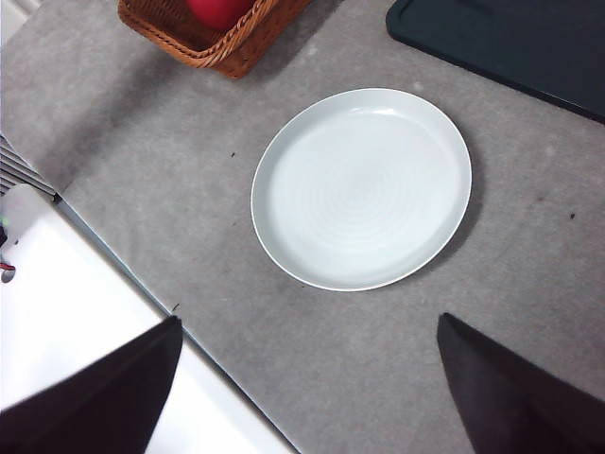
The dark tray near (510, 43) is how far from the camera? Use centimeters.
About 36.8 centimeters.
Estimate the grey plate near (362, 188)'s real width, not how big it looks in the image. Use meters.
About 0.184 meters.
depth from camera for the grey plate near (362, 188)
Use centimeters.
About 36.5 centimeters.
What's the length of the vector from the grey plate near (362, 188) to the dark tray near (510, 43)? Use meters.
About 0.179 meters.
